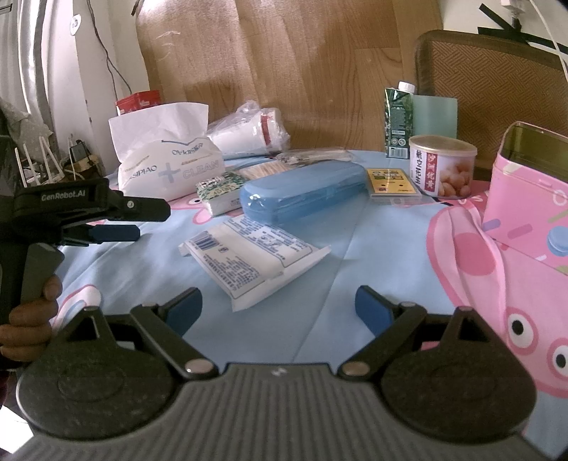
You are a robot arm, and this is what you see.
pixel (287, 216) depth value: 8.7 inches
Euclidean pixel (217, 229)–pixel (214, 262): 1.9 inches
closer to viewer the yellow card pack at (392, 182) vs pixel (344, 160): the yellow card pack at (392, 182)
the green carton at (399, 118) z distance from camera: 14.5 inches
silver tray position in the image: not in view
